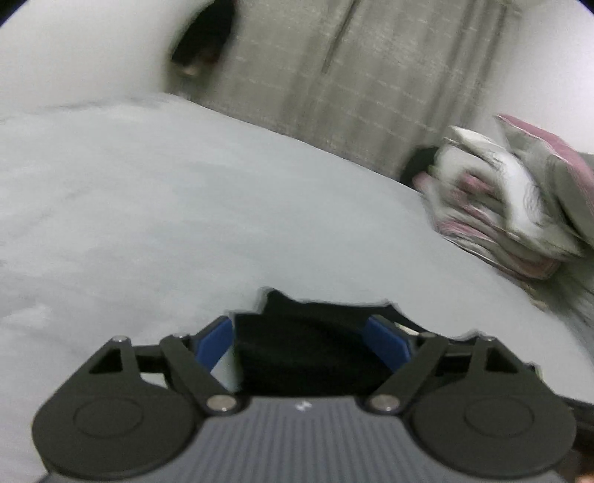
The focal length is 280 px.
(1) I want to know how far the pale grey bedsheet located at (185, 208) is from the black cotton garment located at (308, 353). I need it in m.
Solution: approx. 0.277 m
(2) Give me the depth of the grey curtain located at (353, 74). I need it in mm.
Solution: approx. 1902 mm
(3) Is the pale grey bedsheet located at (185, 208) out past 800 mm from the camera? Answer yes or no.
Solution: no
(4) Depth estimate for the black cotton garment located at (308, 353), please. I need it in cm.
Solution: approx. 20.5 cm
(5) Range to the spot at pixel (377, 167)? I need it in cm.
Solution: approx. 222.6 cm
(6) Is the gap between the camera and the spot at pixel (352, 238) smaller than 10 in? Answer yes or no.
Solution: no
